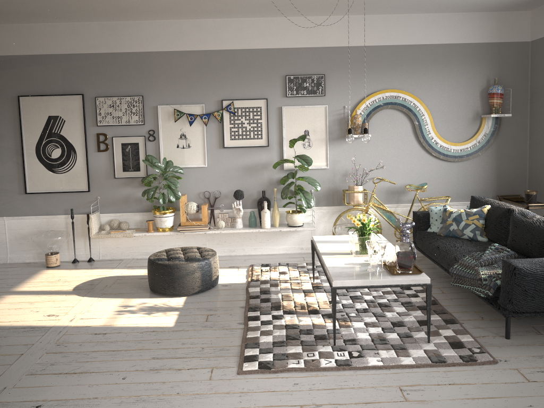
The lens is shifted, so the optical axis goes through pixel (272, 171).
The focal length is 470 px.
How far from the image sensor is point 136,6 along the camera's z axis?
5.17m

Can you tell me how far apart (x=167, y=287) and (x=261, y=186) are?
6.40ft

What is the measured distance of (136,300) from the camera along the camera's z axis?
14.9ft

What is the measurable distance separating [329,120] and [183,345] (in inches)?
135

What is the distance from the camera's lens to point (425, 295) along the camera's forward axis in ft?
14.4

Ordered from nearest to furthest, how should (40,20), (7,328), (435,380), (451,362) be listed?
1. (435,380)
2. (451,362)
3. (7,328)
4. (40,20)

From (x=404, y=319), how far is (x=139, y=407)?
2.17 metres

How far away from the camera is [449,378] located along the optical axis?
299 centimetres

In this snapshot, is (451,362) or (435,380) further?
(451,362)

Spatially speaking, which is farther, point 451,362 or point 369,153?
point 369,153

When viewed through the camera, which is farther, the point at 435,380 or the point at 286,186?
the point at 286,186

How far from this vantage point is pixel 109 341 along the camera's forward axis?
144 inches

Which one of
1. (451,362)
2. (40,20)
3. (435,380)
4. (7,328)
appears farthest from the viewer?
(40,20)

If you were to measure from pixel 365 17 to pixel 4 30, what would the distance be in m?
4.48

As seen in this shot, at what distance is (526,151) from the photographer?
19.9 ft

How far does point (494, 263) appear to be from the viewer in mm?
3937

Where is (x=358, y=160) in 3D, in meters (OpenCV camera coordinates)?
(1.12, -0.15, 6.04)

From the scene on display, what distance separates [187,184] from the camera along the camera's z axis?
603cm

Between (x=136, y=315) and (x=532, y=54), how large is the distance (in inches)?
218

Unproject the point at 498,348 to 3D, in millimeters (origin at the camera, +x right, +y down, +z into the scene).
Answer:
(1619, 1267, 3367)

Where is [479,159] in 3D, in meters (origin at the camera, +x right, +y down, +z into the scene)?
(2.69, -0.16, 6.07)

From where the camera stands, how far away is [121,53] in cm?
586

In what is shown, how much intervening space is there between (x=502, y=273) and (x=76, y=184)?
16.1ft
